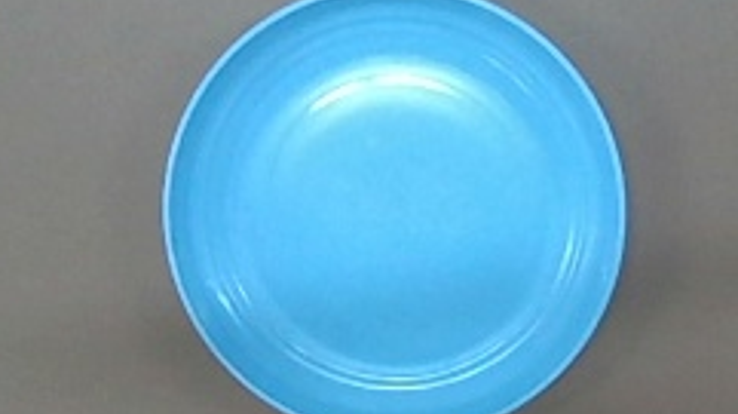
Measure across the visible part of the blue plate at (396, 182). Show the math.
Physical size ≈ 19.4 cm
Edge pixels: (166, 211), (623, 211)
Apparent size = 623 - 166 = 457 px
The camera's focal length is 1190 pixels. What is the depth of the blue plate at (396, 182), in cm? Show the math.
Distance = focal length · physical size / apparent size = 1190 · 19.4 / 457 = 50.5 cm
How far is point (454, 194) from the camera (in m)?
0.520
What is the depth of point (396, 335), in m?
0.533
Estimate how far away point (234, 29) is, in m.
0.513
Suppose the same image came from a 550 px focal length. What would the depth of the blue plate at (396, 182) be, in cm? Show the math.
Distance = focal length · physical size / apparent size = 550 · 19.4 / 457 = 23.3 cm
